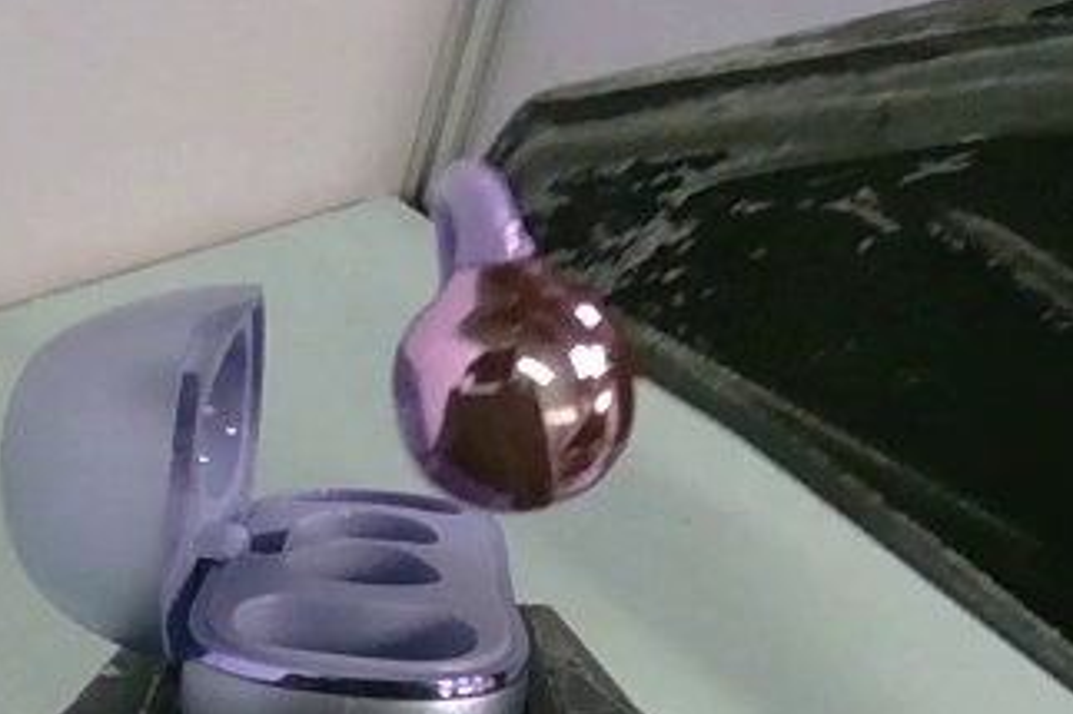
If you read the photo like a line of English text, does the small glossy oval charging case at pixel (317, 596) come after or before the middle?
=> Before.
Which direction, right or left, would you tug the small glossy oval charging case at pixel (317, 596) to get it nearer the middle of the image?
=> Right.
